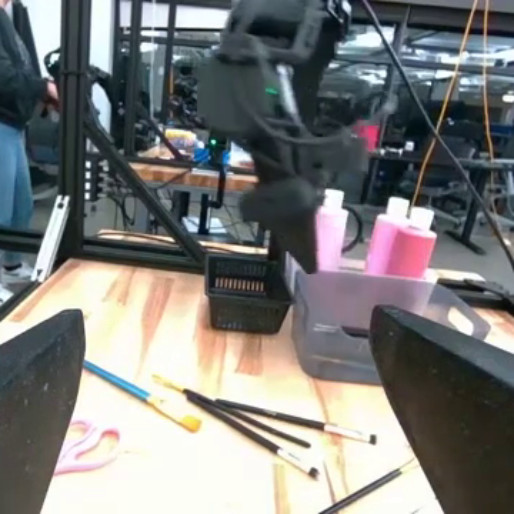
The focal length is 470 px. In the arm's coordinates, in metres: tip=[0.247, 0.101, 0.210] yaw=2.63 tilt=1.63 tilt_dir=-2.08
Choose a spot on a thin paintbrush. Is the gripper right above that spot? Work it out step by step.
Thin paintbrush: pixel (189, 421)
Going straight down, the gripper lands: below the picture
Offset right in the picture ≈ -0.009 m
Offset up in the picture ≈ 0.260 m
Picture right, in the arm's axes = (cos(yaw), sin(yaw)) = (cos(2.63), sin(2.63)) = (-0.872, 0.490)
Picture up, in the arm's axes = (-sin(yaw), cos(yaw)) = (-0.490, -0.872)
Move = offset right × picture right + offset up × picture up = -0.009 × (-0.872, 0.490) + 0.260 × (-0.490, -0.872) = (-0.120, -0.231) m
Goal = tip + move = (0.247, 0.101) + (-0.120, -0.231) = (0.127, -0.130) m
Length of the move = √((-0.120)² + (-0.231)²) = 0.260 m
Lined up (within 0.02 m)? 0.260 ≥ 0.02, so no
